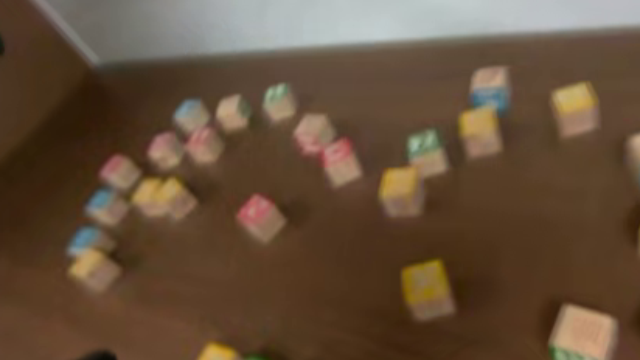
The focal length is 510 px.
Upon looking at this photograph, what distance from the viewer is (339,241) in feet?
1.554

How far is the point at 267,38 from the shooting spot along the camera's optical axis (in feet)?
2.579

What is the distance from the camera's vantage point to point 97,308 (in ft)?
1.819

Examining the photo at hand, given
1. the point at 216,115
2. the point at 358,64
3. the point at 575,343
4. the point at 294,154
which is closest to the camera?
the point at 575,343

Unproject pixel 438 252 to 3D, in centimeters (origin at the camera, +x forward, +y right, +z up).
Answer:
(41.8, 10.1, -6.1)

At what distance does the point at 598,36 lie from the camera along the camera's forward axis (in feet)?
1.687

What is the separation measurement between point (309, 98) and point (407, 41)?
0.491ft

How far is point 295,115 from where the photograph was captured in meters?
0.648

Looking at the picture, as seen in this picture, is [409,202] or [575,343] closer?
[575,343]

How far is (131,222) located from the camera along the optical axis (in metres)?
0.637

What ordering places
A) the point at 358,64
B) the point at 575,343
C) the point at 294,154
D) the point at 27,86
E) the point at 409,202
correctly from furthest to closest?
the point at 27,86 > the point at 358,64 > the point at 294,154 > the point at 409,202 > the point at 575,343

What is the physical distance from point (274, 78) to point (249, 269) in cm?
33.5

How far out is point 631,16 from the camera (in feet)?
1.631

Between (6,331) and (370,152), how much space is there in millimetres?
454

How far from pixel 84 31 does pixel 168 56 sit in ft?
0.647

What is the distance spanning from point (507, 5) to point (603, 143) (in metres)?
0.217

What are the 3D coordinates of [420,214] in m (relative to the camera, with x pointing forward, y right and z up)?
(0.453, 0.092, -0.032)

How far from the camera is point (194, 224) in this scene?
22.96 inches

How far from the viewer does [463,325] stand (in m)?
0.364

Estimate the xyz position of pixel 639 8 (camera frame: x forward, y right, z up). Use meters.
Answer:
(0.487, 0.325, 0.176)

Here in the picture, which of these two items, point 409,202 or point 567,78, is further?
point 567,78

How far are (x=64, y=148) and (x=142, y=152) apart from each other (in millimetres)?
204

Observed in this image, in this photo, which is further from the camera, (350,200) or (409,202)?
(350,200)
